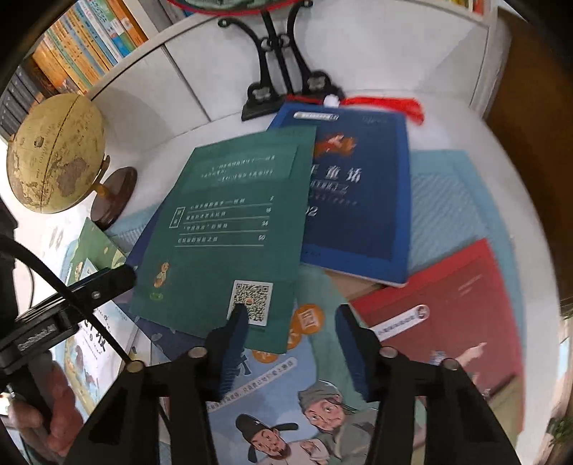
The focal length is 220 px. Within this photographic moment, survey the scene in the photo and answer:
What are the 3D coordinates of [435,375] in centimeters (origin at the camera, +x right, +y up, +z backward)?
(5.6, -4.7, -6.1)

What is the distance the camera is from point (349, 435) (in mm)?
110

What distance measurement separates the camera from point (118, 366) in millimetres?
167

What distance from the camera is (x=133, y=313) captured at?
17.3cm

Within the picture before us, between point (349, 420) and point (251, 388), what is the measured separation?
7.4cm

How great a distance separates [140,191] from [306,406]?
366 millimetres

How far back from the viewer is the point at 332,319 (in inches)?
5.60

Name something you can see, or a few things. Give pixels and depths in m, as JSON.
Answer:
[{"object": "blue mat", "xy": [466, 186], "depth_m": 0.168}]

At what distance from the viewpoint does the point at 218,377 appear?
6.8 cm

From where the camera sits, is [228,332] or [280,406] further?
[280,406]

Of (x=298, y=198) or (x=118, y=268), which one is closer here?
(x=118, y=268)

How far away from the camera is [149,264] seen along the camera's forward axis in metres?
0.190

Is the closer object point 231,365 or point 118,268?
point 231,365

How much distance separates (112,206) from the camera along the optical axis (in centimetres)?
28.1

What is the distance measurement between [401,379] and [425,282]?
0.364 ft

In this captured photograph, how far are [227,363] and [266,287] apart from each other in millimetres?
74

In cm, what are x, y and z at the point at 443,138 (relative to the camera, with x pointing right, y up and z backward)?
(19.9, 14.7, -20.3)

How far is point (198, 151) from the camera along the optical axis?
0.254 metres
